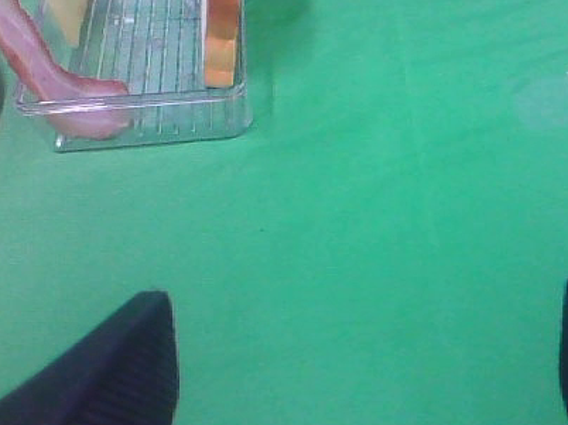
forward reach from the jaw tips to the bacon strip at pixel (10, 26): 30.9 cm
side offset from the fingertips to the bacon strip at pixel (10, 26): Left 19.4 cm
